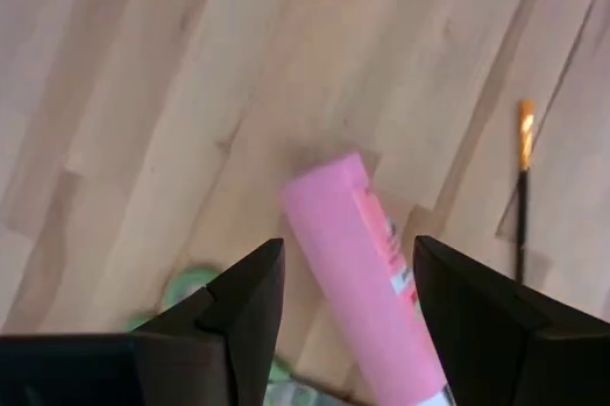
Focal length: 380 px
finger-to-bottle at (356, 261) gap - 86 millimetres.
